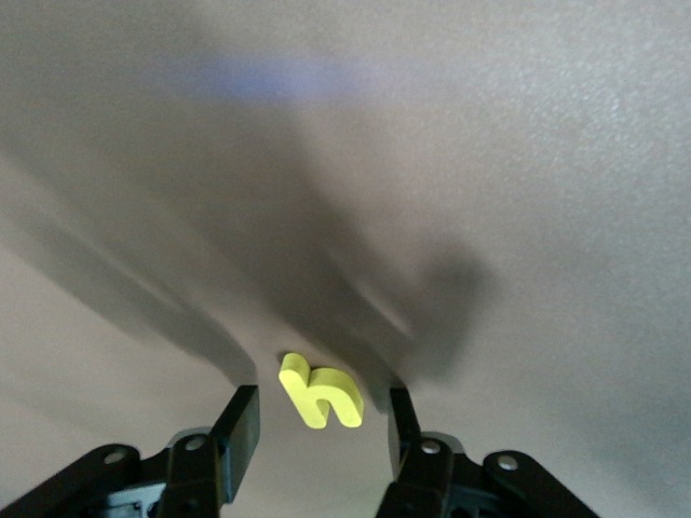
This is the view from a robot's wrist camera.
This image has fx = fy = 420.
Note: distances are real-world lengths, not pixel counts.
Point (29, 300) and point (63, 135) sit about 7.6 cm from each other.
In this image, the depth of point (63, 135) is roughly 11.2 cm.
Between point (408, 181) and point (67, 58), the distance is 8.8 cm.
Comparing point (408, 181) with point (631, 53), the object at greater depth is point (408, 181).
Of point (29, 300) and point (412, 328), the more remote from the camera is point (29, 300).
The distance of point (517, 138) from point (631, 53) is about 2.5 cm.
